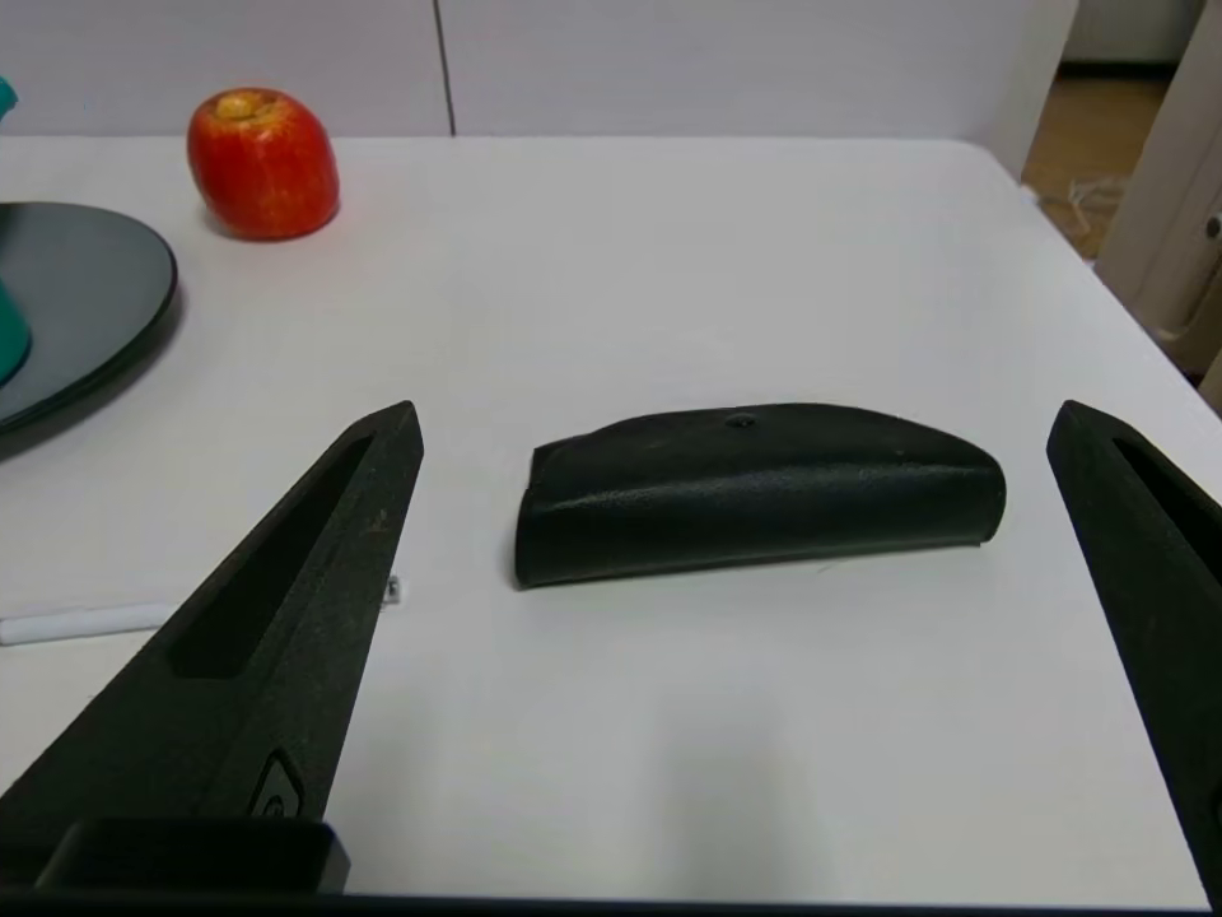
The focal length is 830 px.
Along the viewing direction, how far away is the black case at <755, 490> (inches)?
11.3 inches
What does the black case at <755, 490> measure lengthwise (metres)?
0.172 metres
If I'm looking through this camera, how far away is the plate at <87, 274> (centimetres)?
42.0 centimetres
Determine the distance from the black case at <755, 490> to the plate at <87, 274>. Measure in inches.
14.5 inches
